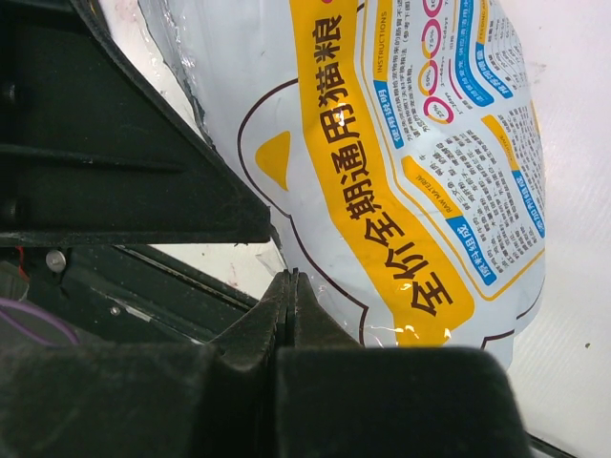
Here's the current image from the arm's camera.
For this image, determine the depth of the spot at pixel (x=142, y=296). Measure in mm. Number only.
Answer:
471
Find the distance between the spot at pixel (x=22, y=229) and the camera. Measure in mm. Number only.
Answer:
98
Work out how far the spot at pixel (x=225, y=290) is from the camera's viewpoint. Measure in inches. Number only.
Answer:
17.5
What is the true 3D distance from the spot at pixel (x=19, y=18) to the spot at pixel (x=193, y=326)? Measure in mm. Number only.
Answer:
407
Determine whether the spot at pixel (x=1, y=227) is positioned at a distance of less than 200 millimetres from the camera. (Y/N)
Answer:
Y
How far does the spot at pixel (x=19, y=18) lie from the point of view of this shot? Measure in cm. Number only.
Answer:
9.9
